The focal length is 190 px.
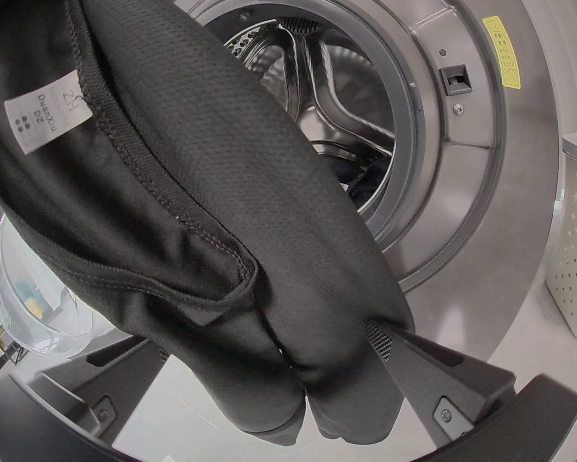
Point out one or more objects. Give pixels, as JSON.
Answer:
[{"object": "cloth", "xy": [211, 183]}]

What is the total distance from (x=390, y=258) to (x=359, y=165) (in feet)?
0.985

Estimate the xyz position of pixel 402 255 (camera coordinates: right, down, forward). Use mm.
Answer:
(120, 26, 189)

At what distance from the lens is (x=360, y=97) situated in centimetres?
34.7

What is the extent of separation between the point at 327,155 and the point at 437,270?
0.350 metres

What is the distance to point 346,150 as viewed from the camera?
41.6cm

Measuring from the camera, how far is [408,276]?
19.6 centimetres

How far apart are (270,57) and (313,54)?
0.107 metres

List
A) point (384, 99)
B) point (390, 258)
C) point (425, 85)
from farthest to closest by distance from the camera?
point (384, 99), point (390, 258), point (425, 85)

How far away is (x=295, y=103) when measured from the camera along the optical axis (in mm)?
382

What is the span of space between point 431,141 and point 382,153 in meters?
0.304

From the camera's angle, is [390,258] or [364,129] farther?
[364,129]

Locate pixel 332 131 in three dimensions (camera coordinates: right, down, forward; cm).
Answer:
(10.0, -21.9, 39.7)

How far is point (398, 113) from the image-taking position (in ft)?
0.388

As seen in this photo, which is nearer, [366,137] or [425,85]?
[425,85]

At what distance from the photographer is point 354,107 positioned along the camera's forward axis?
1.169 ft

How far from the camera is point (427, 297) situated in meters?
0.189

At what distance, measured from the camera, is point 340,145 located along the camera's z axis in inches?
16.25
